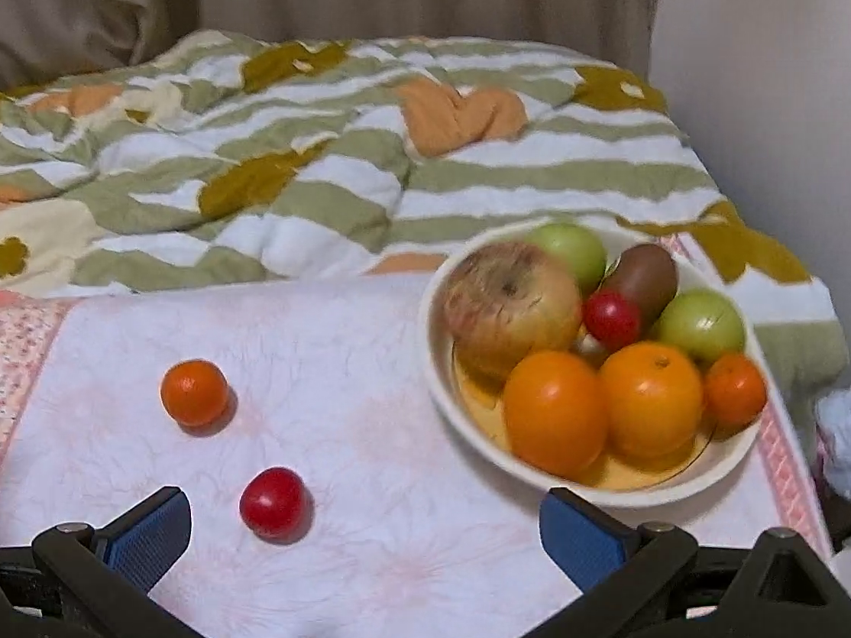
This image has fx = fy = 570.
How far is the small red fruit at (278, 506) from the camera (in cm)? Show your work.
Actual size ≈ 3.4 cm
Edges: (252, 533), (303, 482)
Size in the image = √((303 - 252)² + (533 - 482)²) = 72 px
Distance from the camera = focal length × actual size / size in the image = 570 × 3.4 / 72 = 26.9 cm
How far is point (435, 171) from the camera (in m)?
0.792
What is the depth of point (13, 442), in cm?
31.1
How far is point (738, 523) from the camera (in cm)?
24.2
